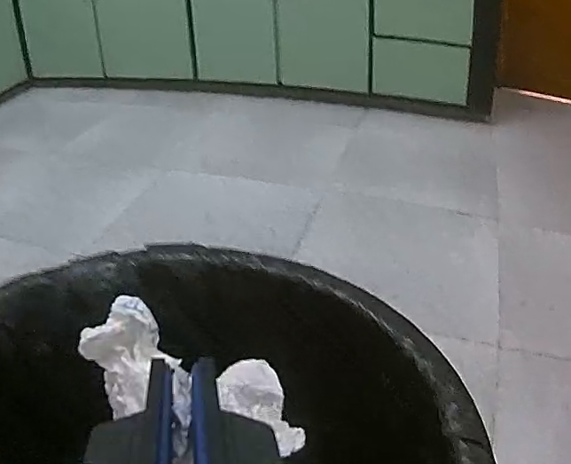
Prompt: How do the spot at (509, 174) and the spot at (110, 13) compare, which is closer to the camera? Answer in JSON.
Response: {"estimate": "spot at (509, 174)"}

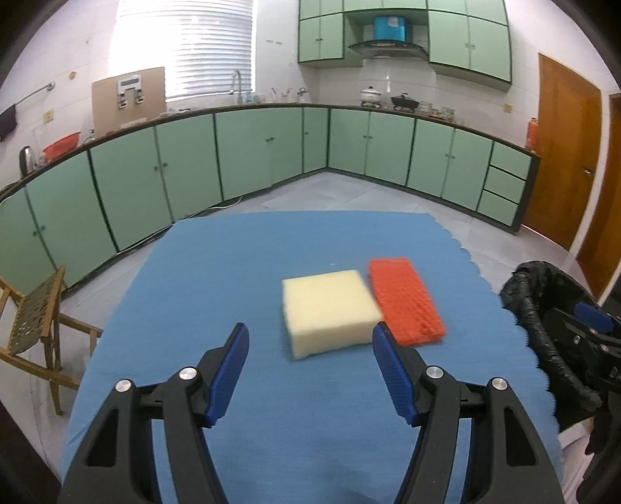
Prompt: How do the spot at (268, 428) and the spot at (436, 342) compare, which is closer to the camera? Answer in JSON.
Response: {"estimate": "spot at (268, 428)"}

